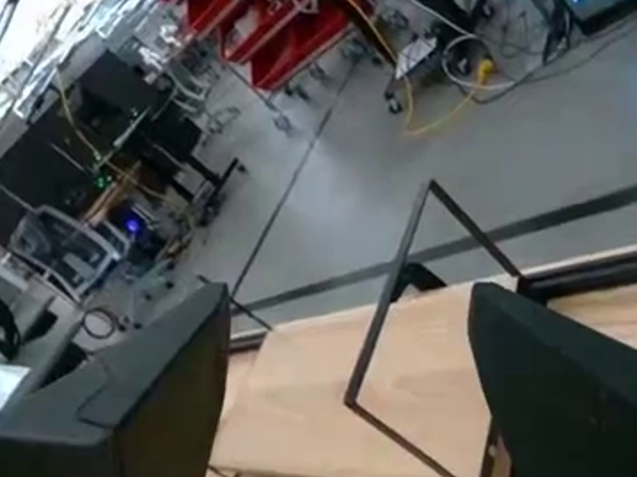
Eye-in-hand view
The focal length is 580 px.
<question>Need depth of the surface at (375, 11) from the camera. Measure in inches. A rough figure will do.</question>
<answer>133</answer>
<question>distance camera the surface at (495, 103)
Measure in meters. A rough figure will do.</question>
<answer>2.72</answer>
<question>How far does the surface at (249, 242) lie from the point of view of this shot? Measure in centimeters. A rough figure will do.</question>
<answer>399</answer>
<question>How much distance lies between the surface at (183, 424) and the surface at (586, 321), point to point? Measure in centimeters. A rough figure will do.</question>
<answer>48</answer>
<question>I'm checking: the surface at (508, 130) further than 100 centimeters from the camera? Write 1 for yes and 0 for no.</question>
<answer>1</answer>
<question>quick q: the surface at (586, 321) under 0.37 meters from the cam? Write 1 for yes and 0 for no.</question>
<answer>0</answer>
